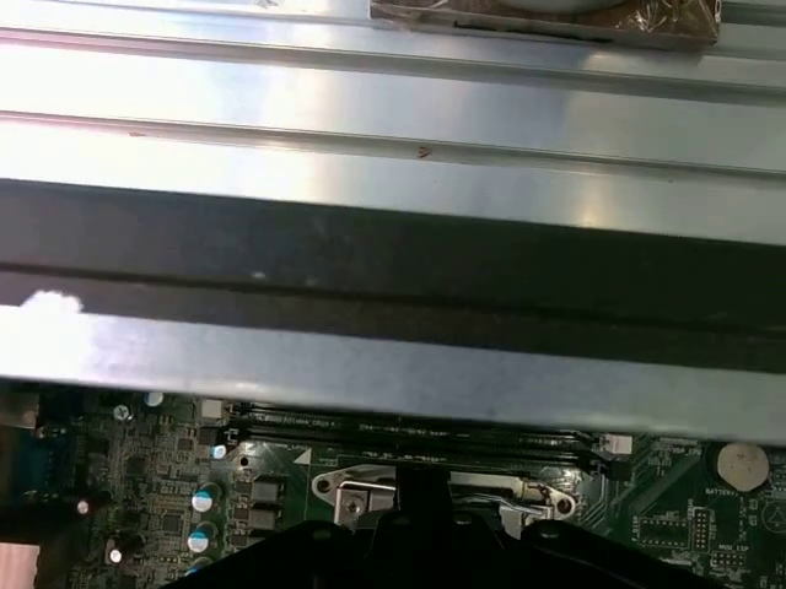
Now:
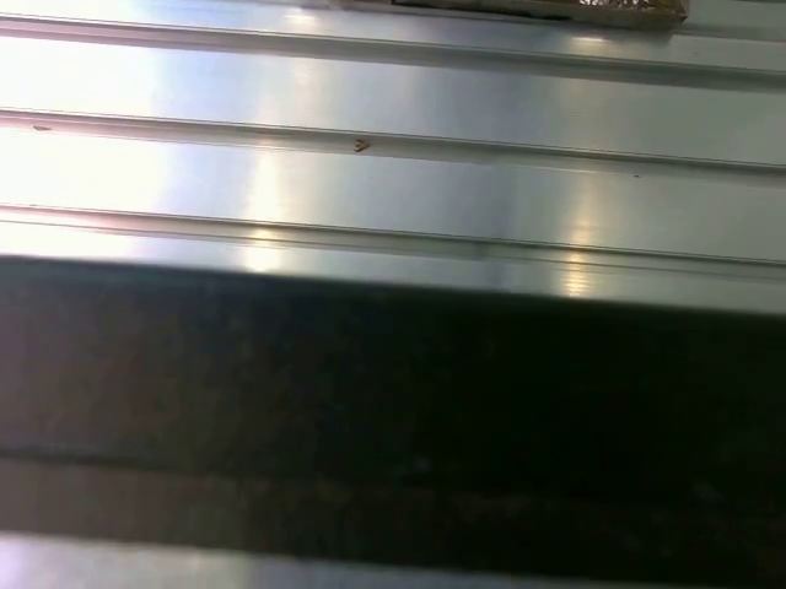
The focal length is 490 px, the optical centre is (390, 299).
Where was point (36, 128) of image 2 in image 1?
[130, 134]
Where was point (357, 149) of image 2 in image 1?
[421, 155]
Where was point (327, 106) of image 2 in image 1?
[394, 116]
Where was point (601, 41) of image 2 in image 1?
[638, 61]
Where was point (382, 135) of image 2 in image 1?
[443, 143]
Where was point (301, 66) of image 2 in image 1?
[371, 81]
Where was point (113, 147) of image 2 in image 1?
[204, 151]
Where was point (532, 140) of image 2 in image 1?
[576, 149]
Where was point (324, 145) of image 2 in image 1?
[391, 151]
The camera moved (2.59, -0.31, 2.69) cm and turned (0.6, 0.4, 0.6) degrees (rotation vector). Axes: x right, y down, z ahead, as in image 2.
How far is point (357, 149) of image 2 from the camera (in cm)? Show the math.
In image 1: (421, 155)
Lens distortion: small
With the camera's turn undone = (421, 155) rotated by (-0.6, -0.4, -0.6) degrees = (416, 160)
Parallax in x = 416 − 357 = 59 px
Pixels from centre = 416 − 390 = 26 px
Depth = (focal length × move right − pixels from centre × move ahead) / parallax = (490 × 2.59 − 26 × 2.69) / 59 = (1269.1 − 69.94) / 59 = 1199.16 / 59 = 20.3 cm
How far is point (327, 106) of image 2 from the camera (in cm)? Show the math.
In image 1: (394, 116)
Lens distortion: small
With the camera's turn undone = (394, 116) rotated by (-0.6, -0.4, -0.6) degrees = (389, 122)
Parallax in x = 389 − 327 = 62 px
Pixels from centre = 389 − 390 = -1 px
Depth = (focal length × move right − pixels from centre × move ahead) / parallax = (490 × 2.59 − (-1) × 2.69) / 62 = (1269.1 − (-2.69)) / 62 = 1271.79 / 62 = 20.5 cm
